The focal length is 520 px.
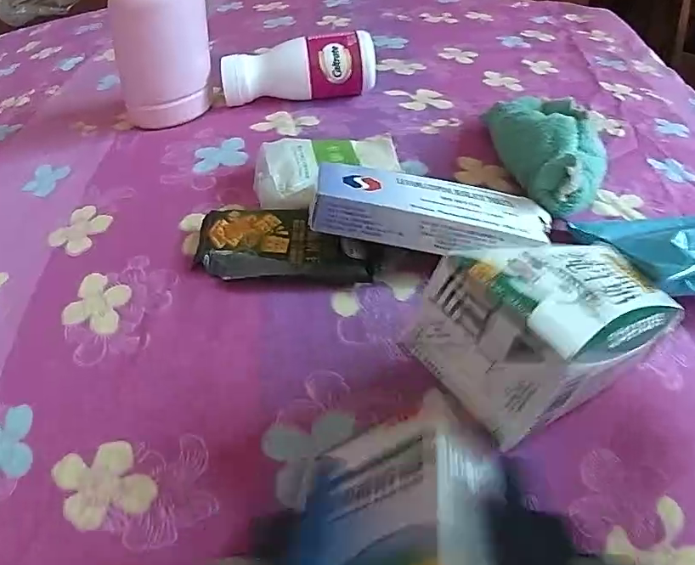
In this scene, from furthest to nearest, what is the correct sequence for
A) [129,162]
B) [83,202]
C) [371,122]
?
1. [371,122]
2. [129,162]
3. [83,202]

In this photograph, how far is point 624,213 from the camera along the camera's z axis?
28.9cm

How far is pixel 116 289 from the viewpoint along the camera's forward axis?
0.787 feet

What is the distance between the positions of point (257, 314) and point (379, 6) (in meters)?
0.510

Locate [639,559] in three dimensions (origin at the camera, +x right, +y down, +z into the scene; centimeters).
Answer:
(10.3, 9.7, 14.5)

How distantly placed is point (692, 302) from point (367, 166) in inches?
7.57

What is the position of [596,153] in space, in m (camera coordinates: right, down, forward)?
(0.141, -0.078, 0.272)

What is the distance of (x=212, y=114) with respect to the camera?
364 millimetres

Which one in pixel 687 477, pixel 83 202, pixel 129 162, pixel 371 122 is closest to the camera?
pixel 687 477

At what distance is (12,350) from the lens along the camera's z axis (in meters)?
0.213

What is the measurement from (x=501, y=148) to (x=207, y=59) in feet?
0.710

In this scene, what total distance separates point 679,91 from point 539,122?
349 millimetres

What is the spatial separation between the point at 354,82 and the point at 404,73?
84mm

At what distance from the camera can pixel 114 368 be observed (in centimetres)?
20.7

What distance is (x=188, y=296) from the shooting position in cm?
23.6

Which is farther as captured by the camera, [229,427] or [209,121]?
[209,121]

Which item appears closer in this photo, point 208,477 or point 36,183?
point 208,477

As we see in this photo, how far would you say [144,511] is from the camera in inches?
6.43

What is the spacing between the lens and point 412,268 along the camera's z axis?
249 mm

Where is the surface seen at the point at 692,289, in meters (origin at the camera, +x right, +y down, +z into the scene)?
(0.163, -0.001, 0.210)

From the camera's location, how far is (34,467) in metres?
0.173

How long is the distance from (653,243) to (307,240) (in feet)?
0.530

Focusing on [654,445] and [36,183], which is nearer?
[654,445]
